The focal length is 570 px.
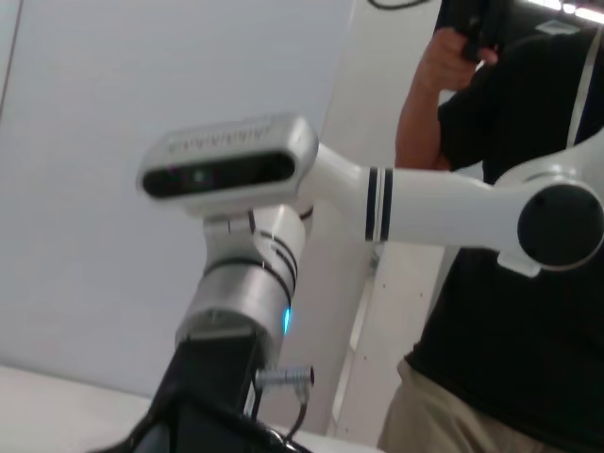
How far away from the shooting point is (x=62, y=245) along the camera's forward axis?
722mm

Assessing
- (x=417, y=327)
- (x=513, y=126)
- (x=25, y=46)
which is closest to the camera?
(x=25, y=46)

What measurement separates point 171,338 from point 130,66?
34.2 cm

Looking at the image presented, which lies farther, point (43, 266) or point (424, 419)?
point (424, 419)

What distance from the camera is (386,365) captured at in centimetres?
173.1

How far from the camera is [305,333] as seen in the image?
67.41 inches

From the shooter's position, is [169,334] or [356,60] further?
[356,60]

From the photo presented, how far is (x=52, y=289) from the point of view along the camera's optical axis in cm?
72.5

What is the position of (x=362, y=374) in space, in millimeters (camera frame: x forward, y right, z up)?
(1726, 201, -435)

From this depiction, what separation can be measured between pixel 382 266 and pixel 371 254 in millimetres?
50

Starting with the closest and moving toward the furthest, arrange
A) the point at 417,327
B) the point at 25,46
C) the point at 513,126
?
the point at 25,46 → the point at 513,126 → the point at 417,327

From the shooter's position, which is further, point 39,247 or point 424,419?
point 424,419

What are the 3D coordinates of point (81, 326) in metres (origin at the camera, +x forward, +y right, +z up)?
(0.728, -0.269, -0.122)

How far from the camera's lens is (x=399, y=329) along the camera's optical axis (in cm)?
173.0

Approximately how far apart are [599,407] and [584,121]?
1.237 ft

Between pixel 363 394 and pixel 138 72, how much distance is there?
1293 mm

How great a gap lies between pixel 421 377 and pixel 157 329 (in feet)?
1.402

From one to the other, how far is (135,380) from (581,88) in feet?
2.257

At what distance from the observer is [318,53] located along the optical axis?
714 mm

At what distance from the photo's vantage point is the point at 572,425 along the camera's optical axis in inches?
30.48

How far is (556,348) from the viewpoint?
0.776 metres

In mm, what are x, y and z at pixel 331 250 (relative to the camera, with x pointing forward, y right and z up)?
(1701, 106, -63)

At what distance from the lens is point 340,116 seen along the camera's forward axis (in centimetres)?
174.5
